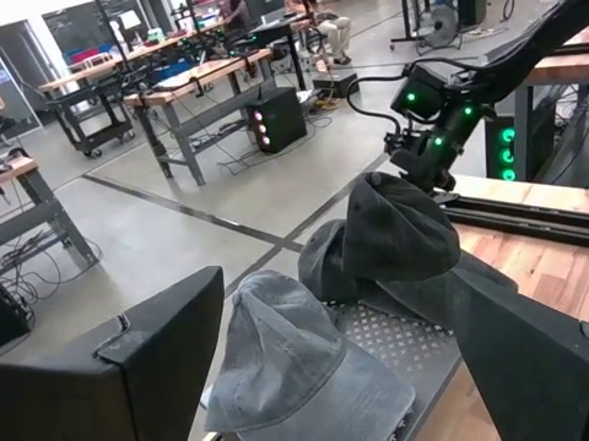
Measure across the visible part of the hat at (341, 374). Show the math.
True size ≈ 20.1 cm
Opposite edges: (226, 348), (414, 391)
Size in the image = √((414 − 226)² + (391 − 348)²) = 193 px
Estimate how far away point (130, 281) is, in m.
2.632
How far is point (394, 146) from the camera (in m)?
0.646
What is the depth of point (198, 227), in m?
3.023
